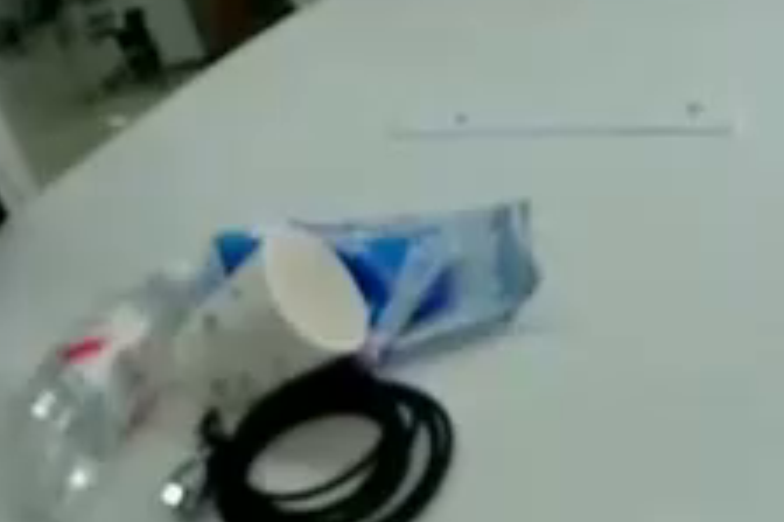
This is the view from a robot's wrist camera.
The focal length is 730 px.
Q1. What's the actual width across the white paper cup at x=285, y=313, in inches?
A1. Best guess: 2.3 inches.

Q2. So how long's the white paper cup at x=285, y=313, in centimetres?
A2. 9.5 centimetres, roughly.

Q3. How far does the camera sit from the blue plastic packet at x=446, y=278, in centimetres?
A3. Estimated at 41.1 centimetres.

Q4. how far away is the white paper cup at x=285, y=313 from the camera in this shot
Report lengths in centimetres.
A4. The white paper cup at x=285, y=313 sits about 30.7 centimetres away.

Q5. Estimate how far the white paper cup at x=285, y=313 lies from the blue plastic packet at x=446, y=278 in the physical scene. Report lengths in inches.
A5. Roughly 4.9 inches.

